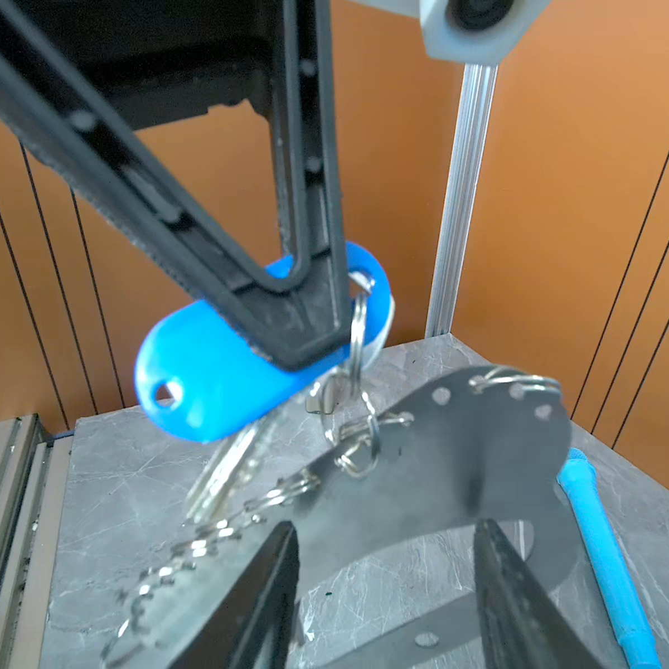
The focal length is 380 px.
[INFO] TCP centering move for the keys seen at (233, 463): 2.7cm to the left / 3.4cm up
